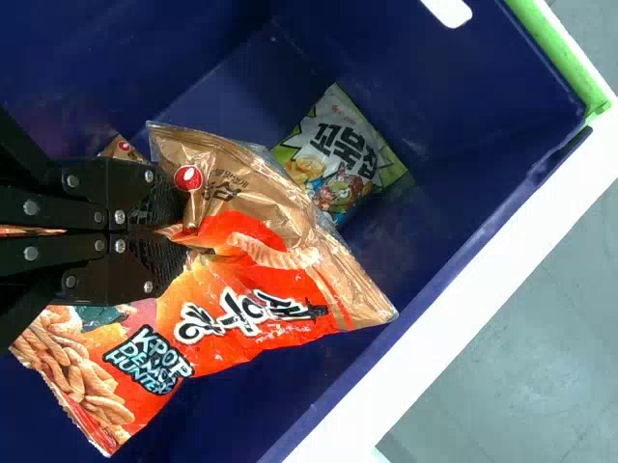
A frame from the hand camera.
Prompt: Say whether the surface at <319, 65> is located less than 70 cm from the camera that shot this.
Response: yes

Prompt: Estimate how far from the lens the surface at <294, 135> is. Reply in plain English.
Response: From the lens, the surface at <294, 135> is about 29.5 cm away.

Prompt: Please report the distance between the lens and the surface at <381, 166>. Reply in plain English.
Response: The distance from the camera to the surface at <381, 166> comes out to 29.5 cm.

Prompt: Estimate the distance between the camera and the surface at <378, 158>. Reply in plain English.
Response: In camera coordinates, the surface at <378, 158> has a depth of 29.5 cm.

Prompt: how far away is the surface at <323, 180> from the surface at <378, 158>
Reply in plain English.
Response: A straight line from the surface at <378, 158> to the surface at <323, 180> would be 4.6 cm long.

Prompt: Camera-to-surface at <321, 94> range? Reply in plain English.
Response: In this image, the depth of the surface at <321, 94> is roughly 30.7 cm.

